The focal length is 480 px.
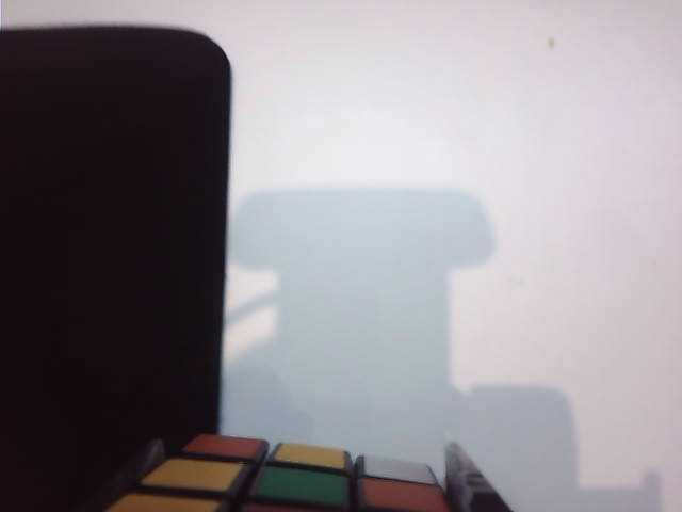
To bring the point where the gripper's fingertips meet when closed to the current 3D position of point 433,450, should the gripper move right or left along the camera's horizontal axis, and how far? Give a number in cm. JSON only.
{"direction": "right", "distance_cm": 3.5}

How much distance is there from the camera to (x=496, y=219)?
159 millimetres

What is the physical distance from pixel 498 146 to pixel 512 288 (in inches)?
1.87

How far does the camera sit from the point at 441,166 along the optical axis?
0.161 m

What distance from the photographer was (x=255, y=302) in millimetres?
154

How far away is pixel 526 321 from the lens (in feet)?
0.506

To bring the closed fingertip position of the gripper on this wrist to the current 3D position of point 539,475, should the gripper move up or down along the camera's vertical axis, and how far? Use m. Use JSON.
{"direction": "down", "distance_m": 0.030}

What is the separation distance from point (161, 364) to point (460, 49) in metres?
0.142

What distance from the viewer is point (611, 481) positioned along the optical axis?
0.484 feet

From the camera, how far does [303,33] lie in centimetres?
16.7

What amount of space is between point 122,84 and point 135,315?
2.99 inches

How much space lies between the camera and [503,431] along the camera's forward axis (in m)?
0.149

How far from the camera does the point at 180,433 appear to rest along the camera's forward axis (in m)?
0.145

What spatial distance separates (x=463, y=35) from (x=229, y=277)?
4.50 inches

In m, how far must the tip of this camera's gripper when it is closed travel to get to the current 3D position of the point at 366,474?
0.014

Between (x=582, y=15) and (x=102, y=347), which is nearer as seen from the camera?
(x=102, y=347)

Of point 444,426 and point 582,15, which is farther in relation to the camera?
point 582,15

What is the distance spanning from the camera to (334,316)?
6.05 inches

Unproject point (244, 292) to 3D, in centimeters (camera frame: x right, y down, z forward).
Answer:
(-3.3, 1.2, 15.4)

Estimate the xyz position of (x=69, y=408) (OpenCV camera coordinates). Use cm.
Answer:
(-8.3, 4.6, 14.5)

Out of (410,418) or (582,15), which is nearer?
(410,418)

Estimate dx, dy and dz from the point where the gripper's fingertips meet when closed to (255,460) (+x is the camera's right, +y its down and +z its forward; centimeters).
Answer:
(-1.1, 0.7, 1.0)

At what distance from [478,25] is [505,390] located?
0.123 metres

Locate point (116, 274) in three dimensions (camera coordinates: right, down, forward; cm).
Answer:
(-7.2, 0.6, 15.1)
